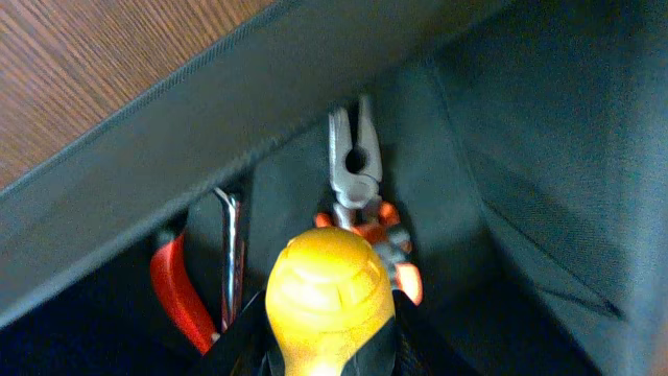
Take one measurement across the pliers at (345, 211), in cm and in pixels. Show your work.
Physical span ≈ 3.2 cm
Opposite edges: (314, 221), (384, 201)
Apparent span = √((384 - 314)² + (221 - 201)²) = 73 px
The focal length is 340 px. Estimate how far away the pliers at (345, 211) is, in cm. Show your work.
Distance from the camera = focal length × physical span / apparent span = 340 × 3.2 / 73 = 14.9 cm
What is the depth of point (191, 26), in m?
0.105
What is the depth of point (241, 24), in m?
0.108
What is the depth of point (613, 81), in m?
0.061
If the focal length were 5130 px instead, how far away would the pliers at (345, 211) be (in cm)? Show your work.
Distance from the camera = focal length × physical span / apparent span = 5130 × 3.2 / 73 = 224.9 cm
